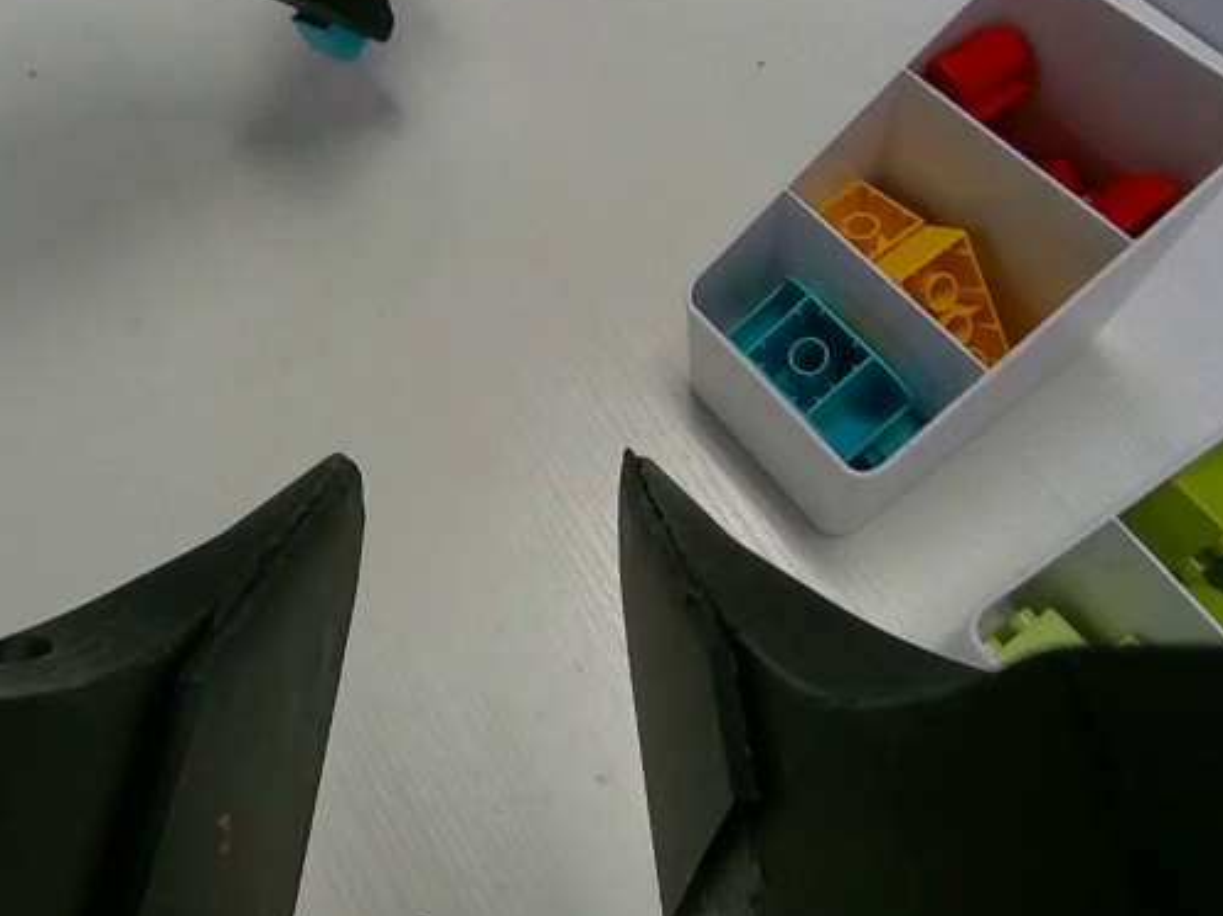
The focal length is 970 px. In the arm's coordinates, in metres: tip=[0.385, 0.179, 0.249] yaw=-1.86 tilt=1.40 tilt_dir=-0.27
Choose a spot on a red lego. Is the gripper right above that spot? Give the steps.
Red lego: pixel (985, 75)
Going straight down, the gripper lands at: (589, 728)
Error right in the picture: about 0.147 m
Error up in the picture: about 0.188 m
Picture right, in the arm's axes = (cos(yaw), sin(yaw)) = (cos(-1.86), sin(-1.86)) = (-0.285, -0.958)
Picture up, in the arm's axes = (-sin(yaw), cos(yaw)) = (0.958, -0.285)
Move = error right * picture right + error up * picture up = 0.147 * (-0.285, -0.958) + 0.188 * (0.958, -0.285) = (0.138, -0.194) m
New position = tip + move = (0.385, 0.179) + (0.138, -0.194) = (0.523, -0.015) m
Distance to move = sqrt(0.138^2 + (-0.194)^2) = 0.238 m
Lined up (within 0.02 m)? 0.238 >= 0.02, so no
